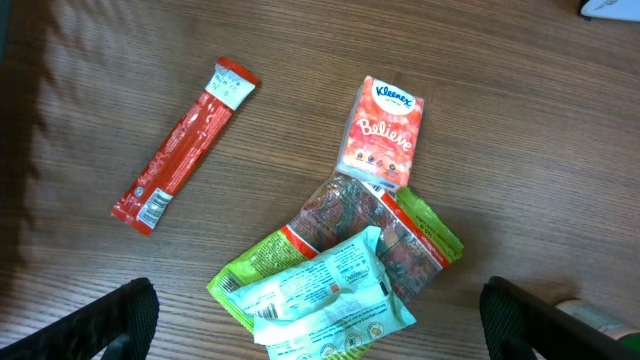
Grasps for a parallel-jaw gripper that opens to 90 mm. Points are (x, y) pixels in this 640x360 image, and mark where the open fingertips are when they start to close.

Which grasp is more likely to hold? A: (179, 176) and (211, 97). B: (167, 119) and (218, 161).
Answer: B

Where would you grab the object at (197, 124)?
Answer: [[157, 127], [215, 167]]

